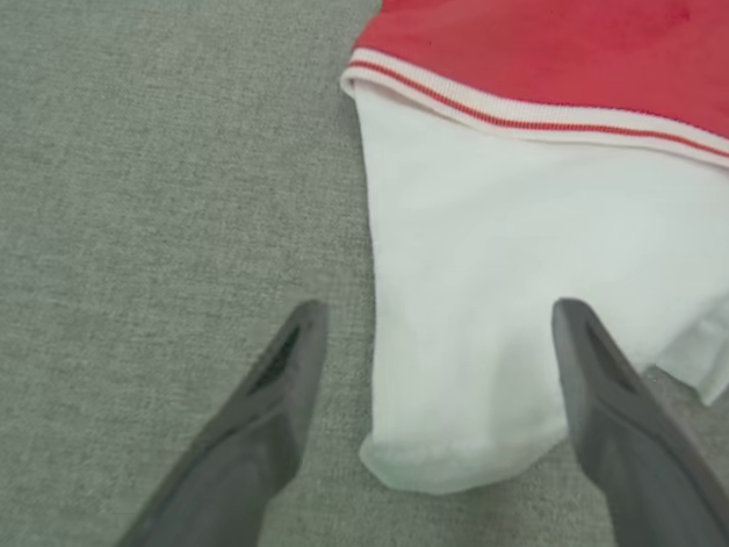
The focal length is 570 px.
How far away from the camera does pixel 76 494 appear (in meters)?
0.107

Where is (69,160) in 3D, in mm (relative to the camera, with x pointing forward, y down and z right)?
(145, -27, -72)

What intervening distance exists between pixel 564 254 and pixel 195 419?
0.086 meters

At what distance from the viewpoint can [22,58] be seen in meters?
0.165

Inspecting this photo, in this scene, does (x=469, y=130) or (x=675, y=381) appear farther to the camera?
(x=469, y=130)

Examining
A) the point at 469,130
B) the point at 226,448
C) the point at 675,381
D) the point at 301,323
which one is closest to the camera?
the point at 226,448

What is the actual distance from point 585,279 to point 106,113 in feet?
0.421

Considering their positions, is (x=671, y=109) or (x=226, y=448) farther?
(x=671, y=109)

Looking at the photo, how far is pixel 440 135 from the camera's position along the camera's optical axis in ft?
0.479

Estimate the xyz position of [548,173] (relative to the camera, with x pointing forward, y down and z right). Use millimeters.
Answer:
(137, -25, 46)

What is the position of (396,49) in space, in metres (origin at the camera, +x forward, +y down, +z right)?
(0.155, -0.061, 0.009)

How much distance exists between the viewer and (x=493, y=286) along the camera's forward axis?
0.124 metres

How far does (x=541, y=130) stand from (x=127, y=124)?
4.27 inches

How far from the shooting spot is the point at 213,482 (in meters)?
0.070

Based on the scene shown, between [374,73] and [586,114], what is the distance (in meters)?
0.059

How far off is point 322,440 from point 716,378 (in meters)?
0.090

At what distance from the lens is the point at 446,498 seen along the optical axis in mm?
107

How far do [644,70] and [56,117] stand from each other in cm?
16.5

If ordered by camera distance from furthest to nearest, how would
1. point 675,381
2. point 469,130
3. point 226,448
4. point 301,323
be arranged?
1. point 469,130
2. point 675,381
3. point 301,323
4. point 226,448

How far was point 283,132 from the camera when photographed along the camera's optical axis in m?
0.156

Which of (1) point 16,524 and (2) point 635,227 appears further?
(2) point 635,227

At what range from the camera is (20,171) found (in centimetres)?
14.3

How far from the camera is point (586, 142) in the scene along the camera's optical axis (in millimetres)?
143
